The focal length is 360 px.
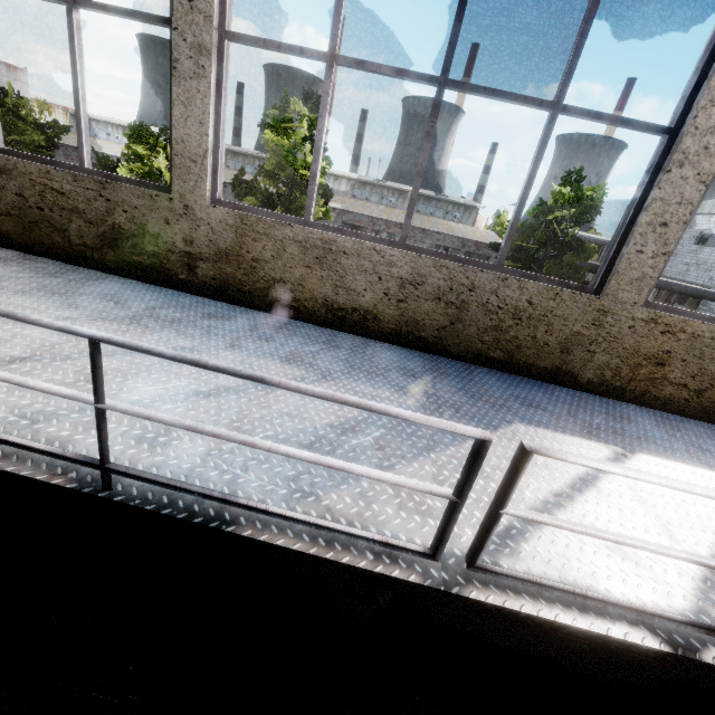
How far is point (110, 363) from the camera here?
225 centimetres

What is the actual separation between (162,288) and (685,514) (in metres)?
4.56

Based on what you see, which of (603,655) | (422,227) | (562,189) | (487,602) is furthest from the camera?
(422,227)

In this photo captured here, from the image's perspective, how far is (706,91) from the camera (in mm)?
2609

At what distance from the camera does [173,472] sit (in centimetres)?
158

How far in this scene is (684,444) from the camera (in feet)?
9.75

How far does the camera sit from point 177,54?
2.95m

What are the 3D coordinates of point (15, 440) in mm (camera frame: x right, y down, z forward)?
(-1327, 323, 1386)

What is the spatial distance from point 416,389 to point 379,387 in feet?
1.04

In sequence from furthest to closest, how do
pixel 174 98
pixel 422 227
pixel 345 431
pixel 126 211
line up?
pixel 422 227 > pixel 126 211 > pixel 174 98 > pixel 345 431

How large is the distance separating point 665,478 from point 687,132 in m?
3.05

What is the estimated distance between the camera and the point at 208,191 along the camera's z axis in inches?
132

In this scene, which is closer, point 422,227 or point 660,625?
point 660,625

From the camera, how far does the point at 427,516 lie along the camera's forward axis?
166 cm

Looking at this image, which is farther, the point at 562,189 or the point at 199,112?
the point at 562,189

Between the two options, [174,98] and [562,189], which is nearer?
[174,98]

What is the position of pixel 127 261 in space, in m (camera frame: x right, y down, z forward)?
(-2.37, -0.99, 3.69)

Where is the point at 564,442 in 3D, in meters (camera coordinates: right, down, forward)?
(1.48, 0.61, 2.56)

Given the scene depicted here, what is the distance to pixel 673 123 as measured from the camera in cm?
278

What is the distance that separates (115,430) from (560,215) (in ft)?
67.1

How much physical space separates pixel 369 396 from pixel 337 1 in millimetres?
3025

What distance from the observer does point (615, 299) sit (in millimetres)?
3221

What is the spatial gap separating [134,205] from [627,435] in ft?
15.9
